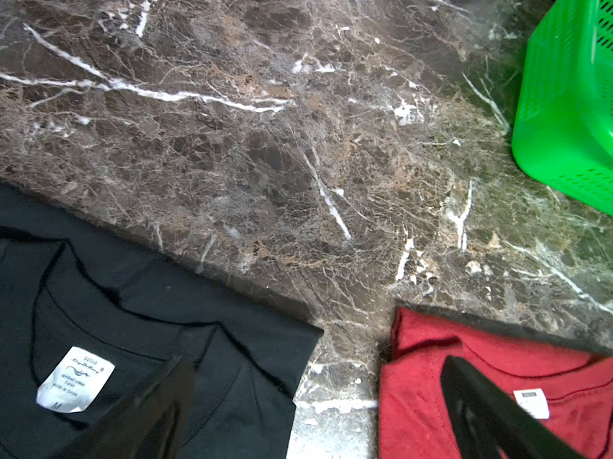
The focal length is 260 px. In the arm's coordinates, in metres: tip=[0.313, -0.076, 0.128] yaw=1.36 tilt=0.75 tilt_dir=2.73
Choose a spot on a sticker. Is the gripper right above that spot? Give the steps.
Sticker: pixel (75, 381)
Spot straight below the gripper: (291, 333)
Error right in the picture ≈ -0.135 m
Error up in the picture ≈ -0.025 m
Picture right, in the arm's axes = (cos(yaw), sin(yaw)) = (cos(1.36), sin(1.36)) = (0.209, 0.978)
Picture up, in the arm's axes = (-sin(yaw), cos(yaw)) = (-0.978, 0.209)
Move = error right * picture right + error up * picture up = -0.135 * (0.209, 0.978) + (-0.025) * (-0.978, 0.209) = (-0.004, -0.137) m
Goal = tip + move = (0.313, -0.076) + (-0.004, -0.137) = (0.309, -0.213) m
Distance to move = sqrt((-0.004)^2 + (-0.137)^2) = 0.137 m
Lined up (within 0.02 m)? 0.137 >= 0.02, so no
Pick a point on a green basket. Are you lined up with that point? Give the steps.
Green basket: pixel (602, 140)
Spot straight below the gripper: (291, 333)
Error right in the picture ≈ 0.211 m
Error up in the picture ≈ 0.124 m
Picture right, in the arm's axes = (cos(yaw), sin(yaw)) = (cos(1.36), sin(1.36)) = (0.209, 0.978)
Picture up, in the arm's axes = (-sin(yaw), cos(yaw)) = (-0.978, 0.209)
Move = error right * picture right + error up * picture up = 0.211 * (0.209, 0.978) + 0.124 * (-0.978, 0.209) = (-0.077, 0.232) m
Goal = tip + move = (0.313, -0.076) + (-0.077, 0.232) = (0.236, 0.156) m
Distance to move = sqrt((-0.077)^2 + 0.232^2) = 0.244 m
Lined up (within 0.02 m)? 0.244 >= 0.02, so no
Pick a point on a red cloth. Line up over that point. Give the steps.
Red cloth: pixel (596, 389)
Spot straight below the gripper: (291, 333)
Error right in the picture ≈ 0.261 m
Error up in the picture ≈ -0.048 m
Picture right, in the arm's axes = (cos(yaw), sin(yaw)) = (cos(1.36), sin(1.36)) = (0.209, 0.978)
Picture up, in the arm's axes = (-sin(yaw), cos(yaw)) = (-0.978, 0.209)
Move = error right * picture right + error up * picture up = 0.261 * (0.209, 0.978) + (-0.048) * (-0.978, 0.209) = (0.101, 0.245) m
Goal = tip + move = (0.313, -0.076) + (0.101, 0.245) = (0.414, 0.169) m
Distance to move = sqrt(0.101^2 + 0.245^2) = 0.265 m
Lined up before the move (within 0.02 m)? 0.265 >= 0.02, so no
